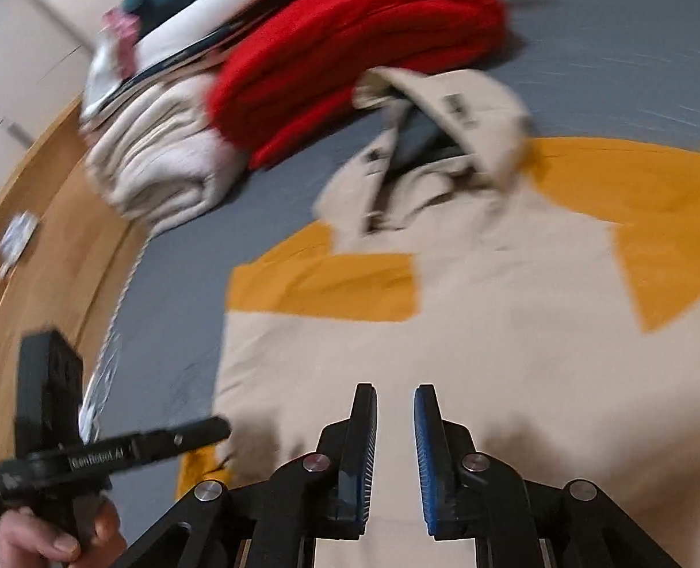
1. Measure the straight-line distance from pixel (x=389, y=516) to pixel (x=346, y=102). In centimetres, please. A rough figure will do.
62 centimetres
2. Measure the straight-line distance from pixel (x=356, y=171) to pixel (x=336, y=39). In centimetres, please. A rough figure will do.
26 centimetres
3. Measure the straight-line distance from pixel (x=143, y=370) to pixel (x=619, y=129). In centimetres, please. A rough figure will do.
89 centimetres
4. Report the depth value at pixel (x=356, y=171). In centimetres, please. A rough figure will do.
39 centimetres
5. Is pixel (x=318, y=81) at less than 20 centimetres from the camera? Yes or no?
No
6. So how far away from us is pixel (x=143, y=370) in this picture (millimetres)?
650 millimetres
